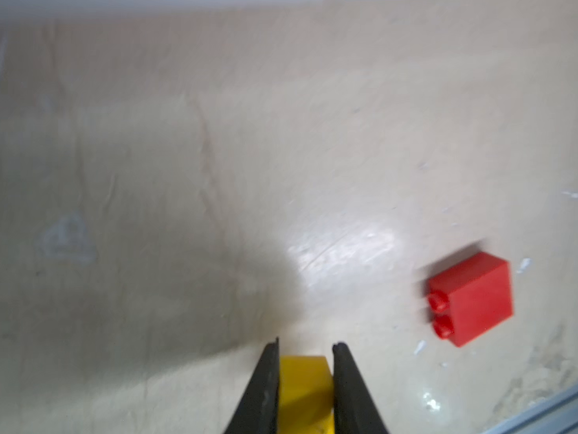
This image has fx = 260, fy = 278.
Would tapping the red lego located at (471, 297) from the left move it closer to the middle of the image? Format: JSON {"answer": "no"}
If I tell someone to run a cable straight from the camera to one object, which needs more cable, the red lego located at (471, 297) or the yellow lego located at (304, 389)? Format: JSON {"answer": "the red lego"}
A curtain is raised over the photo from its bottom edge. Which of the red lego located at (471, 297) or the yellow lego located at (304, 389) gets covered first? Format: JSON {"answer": "the yellow lego"}
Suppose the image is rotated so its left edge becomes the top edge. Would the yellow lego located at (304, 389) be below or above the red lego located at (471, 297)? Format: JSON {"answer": "above"}
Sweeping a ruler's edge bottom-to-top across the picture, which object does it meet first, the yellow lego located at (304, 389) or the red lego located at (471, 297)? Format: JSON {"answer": "the yellow lego"}
